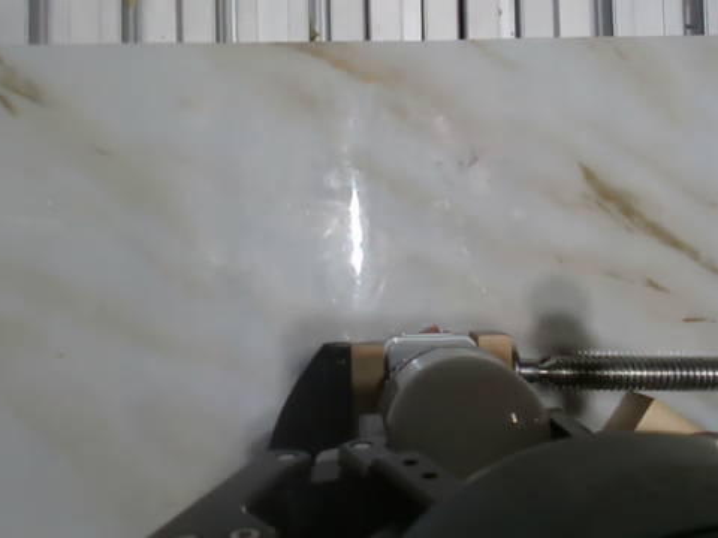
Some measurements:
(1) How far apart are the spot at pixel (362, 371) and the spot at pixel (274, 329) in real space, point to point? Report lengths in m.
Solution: distance from the spot at pixel (362, 371) to the spot at pixel (274, 329) is roughly 0.052 m
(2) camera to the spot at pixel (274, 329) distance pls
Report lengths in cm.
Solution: The depth of the spot at pixel (274, 329) is 32.0 cm.
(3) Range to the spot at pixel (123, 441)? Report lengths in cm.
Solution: From the viewpoint of this photo, the spot at pixel (123, 441) is 31.5 cm away.
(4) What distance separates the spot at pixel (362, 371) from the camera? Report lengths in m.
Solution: Seen from the camera, the spot at pixel (362, 371) lies at a depth of 0.295 m.
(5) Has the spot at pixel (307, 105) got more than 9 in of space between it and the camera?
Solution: yes
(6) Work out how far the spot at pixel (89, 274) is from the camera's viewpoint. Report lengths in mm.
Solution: Seen from the camera, the spot at pixel (89, 274) lies at a depth of 317 mm.
